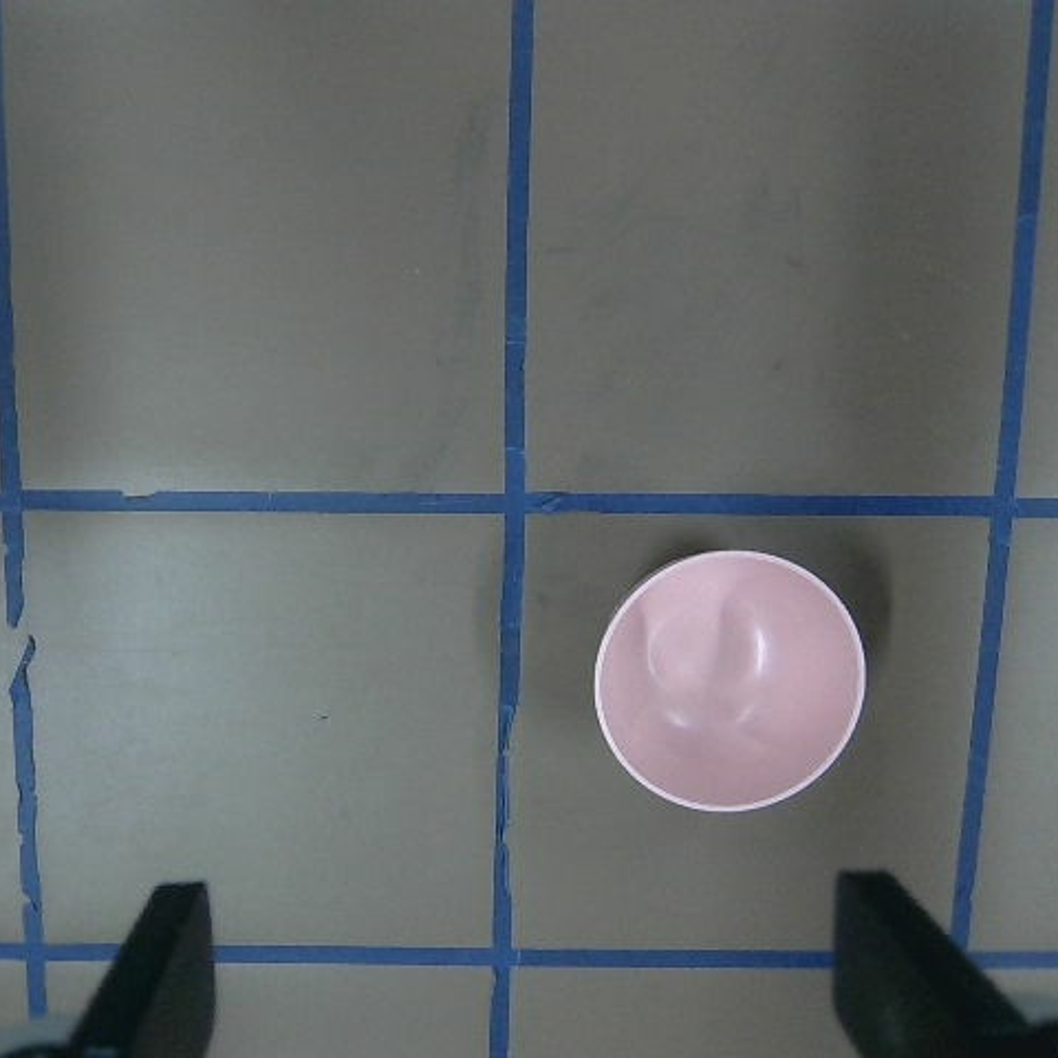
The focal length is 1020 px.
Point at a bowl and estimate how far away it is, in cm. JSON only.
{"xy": [732, 666], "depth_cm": 50.4}
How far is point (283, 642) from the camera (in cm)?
50.5
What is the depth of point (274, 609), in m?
0.503
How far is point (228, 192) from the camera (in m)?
0.472
